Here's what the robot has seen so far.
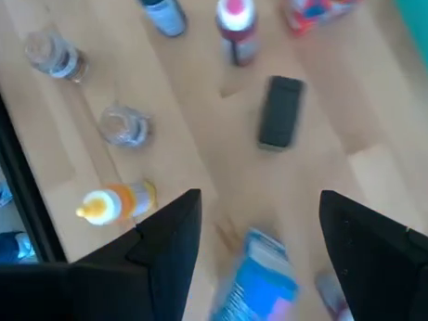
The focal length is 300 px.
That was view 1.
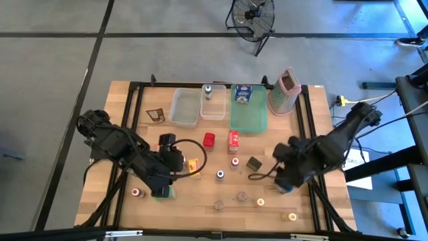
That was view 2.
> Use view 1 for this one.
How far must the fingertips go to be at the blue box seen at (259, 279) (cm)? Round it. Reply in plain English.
The distance from the fingertips to the blue box seen at (259, 279) is 11 cm.
